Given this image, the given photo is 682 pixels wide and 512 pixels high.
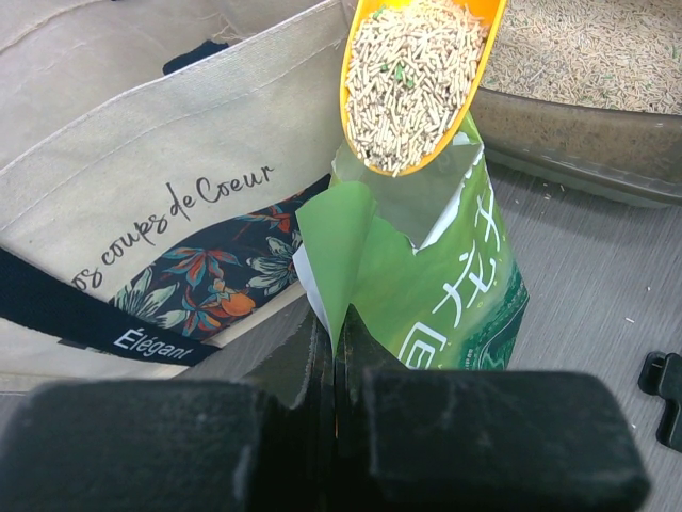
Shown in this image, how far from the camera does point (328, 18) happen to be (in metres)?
0.19

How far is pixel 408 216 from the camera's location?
17.4 cm

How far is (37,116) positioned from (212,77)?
23.7 centimetres

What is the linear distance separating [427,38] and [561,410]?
0.534ft

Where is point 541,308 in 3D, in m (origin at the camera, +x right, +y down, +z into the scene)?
(0.178, 0.045, 0.369)

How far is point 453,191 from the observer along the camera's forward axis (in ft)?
0.57

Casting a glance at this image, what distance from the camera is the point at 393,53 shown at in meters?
0.17

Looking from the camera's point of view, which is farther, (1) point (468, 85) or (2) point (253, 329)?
(2) point (253, 329)

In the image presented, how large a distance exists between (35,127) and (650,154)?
477mm

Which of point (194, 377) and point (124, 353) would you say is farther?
point (194, 377)

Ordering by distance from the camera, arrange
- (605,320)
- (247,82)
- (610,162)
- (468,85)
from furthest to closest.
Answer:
1. (605,320)
2. (610,162)
3. (247,82)
4. (468,85)

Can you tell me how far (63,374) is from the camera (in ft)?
1.08

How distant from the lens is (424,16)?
16.3 centimetres

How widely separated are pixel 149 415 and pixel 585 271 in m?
0.41

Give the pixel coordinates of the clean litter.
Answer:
(409,74)

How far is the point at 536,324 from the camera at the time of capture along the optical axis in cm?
36.7

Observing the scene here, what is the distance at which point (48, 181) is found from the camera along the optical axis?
0.23 m

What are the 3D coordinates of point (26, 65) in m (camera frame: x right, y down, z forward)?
(-0.246, -0.150, 0.323)
